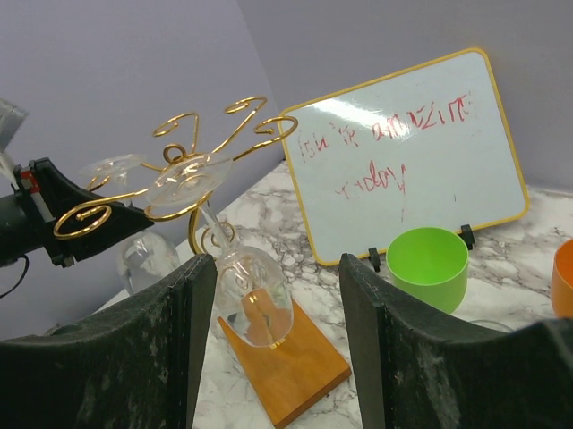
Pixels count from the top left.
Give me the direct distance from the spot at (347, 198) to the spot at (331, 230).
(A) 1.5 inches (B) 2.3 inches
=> B
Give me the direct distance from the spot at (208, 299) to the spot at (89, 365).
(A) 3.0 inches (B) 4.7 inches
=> A
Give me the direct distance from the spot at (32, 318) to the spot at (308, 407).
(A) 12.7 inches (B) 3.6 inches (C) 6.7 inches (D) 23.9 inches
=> D
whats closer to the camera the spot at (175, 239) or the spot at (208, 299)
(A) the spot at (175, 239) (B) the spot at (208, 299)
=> B
